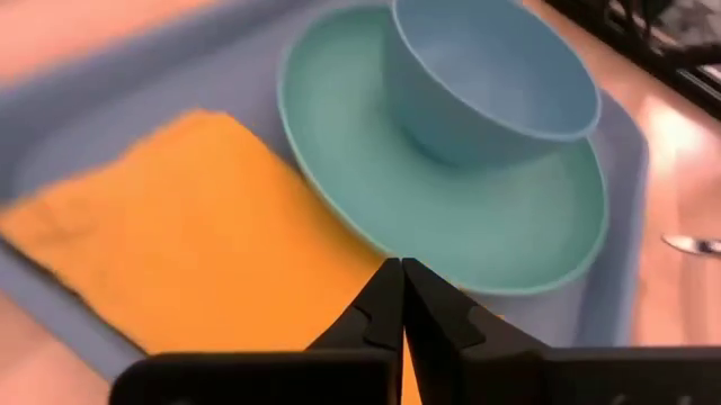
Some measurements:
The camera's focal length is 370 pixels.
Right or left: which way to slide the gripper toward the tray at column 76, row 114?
Left.
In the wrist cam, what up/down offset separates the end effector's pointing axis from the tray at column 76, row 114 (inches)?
Up by 1.4 inches.
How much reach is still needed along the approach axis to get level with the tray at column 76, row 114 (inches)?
Roughly 4.2 inches.
